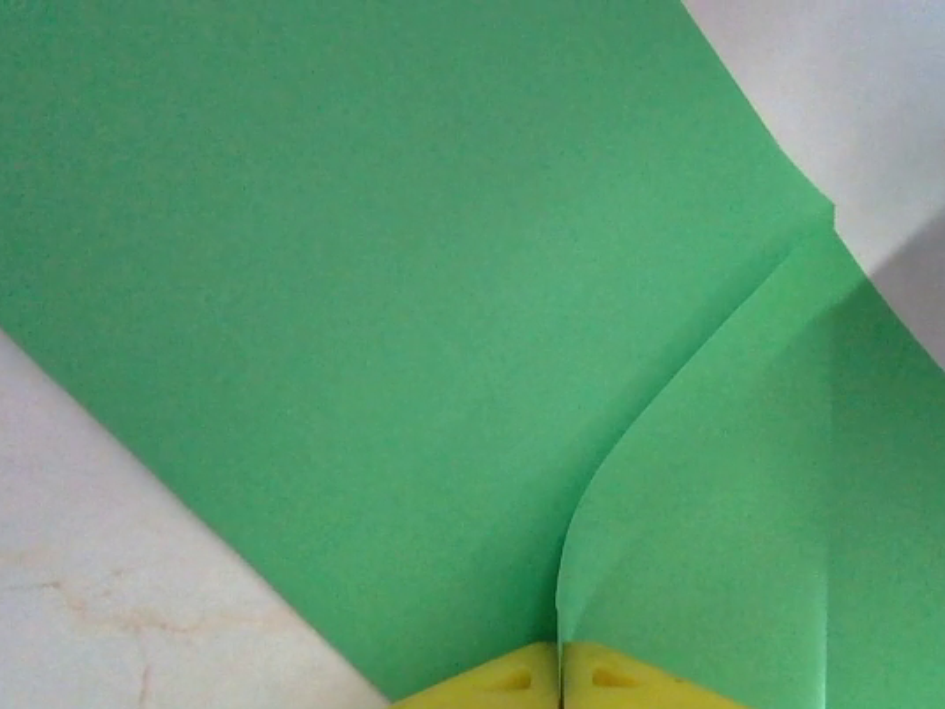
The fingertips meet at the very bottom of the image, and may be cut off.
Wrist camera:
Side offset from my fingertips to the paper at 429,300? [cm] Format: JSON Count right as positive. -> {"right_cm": -1.7}
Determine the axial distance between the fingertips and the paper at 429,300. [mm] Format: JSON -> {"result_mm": 18}
